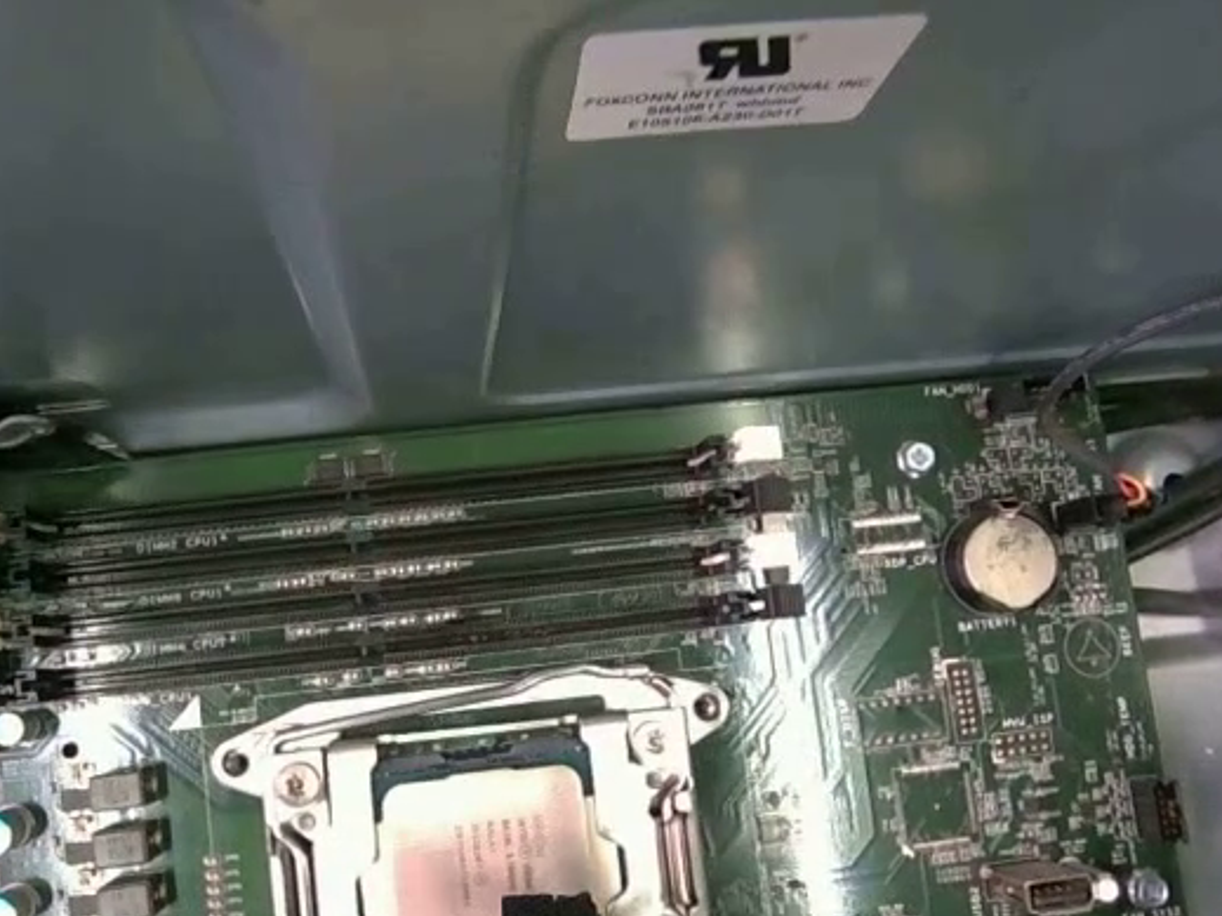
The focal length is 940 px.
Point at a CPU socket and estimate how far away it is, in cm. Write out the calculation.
Location: (432, 804)
Endpoints: (274, 895), (697, 839)
Size in pixels = √((697 − 274)² + (895 − 839)²) = 427 px
True size ≈ 8.2 cm
Distance = focal length × true size / size in pixels = 940 × 8.2 / 427 = 18.1 cm
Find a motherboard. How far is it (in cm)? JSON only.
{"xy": [844, 613], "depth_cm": 19.3}
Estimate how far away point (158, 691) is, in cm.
18.3
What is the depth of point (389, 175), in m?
0.098
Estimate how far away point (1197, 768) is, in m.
0.209
